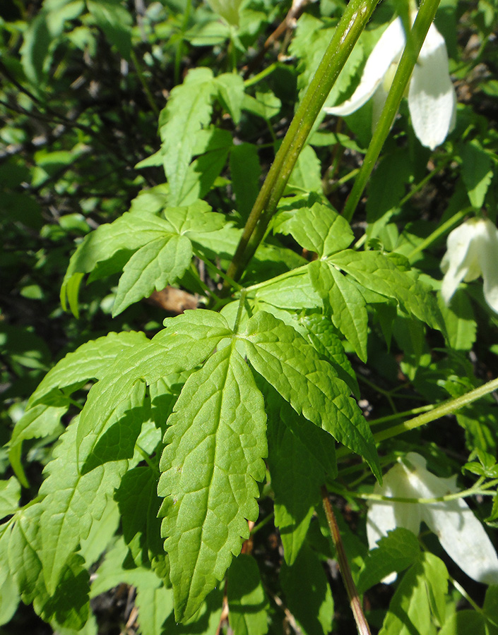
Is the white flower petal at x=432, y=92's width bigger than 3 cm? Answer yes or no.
No
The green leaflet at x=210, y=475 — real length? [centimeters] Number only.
5.4
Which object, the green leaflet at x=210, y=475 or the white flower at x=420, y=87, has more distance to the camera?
white flower
